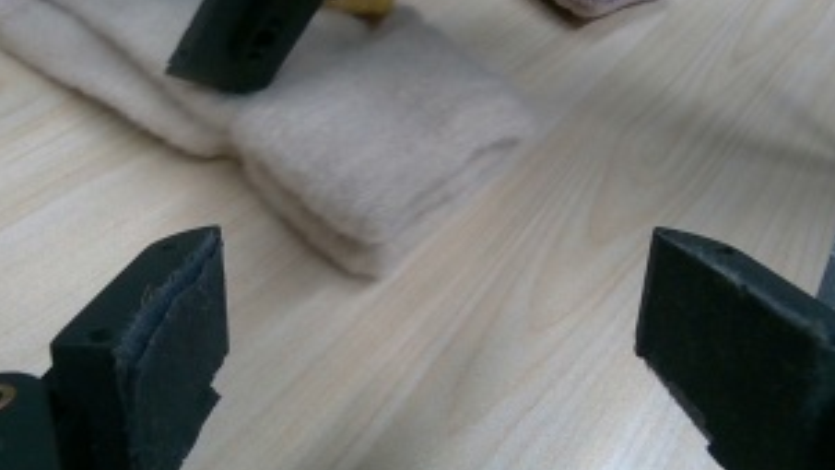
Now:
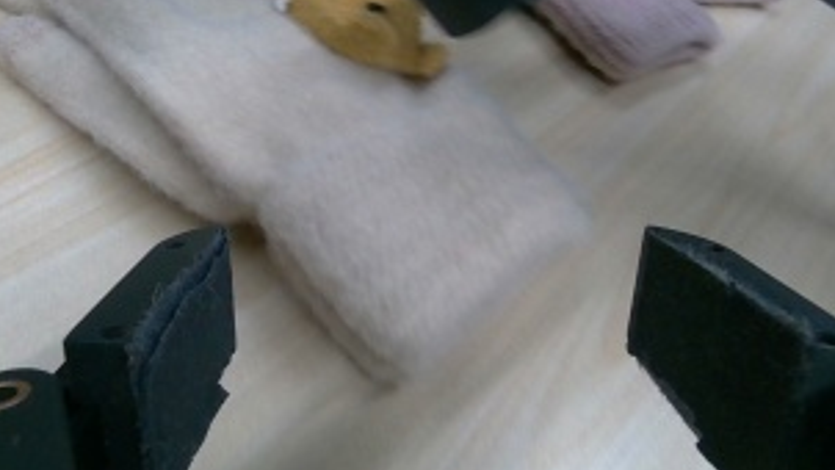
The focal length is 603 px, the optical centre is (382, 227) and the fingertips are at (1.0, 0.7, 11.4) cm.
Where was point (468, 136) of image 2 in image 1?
[416, 55]
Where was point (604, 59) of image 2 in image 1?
out of view
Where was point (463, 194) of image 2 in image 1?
[410, 99]
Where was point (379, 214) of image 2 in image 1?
[335, 119]
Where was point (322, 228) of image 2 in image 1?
[285, 132]
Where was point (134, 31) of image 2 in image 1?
out of view
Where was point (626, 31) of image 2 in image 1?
out of view
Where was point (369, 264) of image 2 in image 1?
[328, 157]
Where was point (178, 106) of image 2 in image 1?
[156, 51]
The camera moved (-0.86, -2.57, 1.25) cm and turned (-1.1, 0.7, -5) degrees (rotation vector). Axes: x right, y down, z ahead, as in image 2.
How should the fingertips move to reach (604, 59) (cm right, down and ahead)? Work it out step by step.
In image 1: out of view, so can't triangulate
Depth by eye ≈ 23.8 cm
Right of the camera = (x - centre x) × depth / focal length = (604 - 382) × 23.8 / 603 = 8.8 cm
Down from the camera = (y - centre y) × depth / focal length = (59 - 227) × 23.8 / 603 = -6.6 cm
From the fingertips = (right, down, depth) - fingertips = (8.8, -6.6, 23.8) - (1.0, 0.7, 11.4) = (7.8, -7.3, 12.4) cm
Between the fingers? no
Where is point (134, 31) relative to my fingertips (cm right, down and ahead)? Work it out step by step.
In image 1: out of view, so can't triangulate
Depth by eye ≈ 15.0 cm
Right of the camera = (x - centre x) × depth / focal length = (134 - 382) × 15.0 / 603 = -6.2 cm
Down from the camera = (y - centre y) × depth / focal length = (31 - 227) × 15.0 / 603 = -4.9 cm
From the fingertips = (right, down, depth) - fingertips = (-6.2, -4.9, 15.0) - (1.0, 0.7, 11.4) = (-7.2, -5.6, 3.6) cm
Between the fingers? no
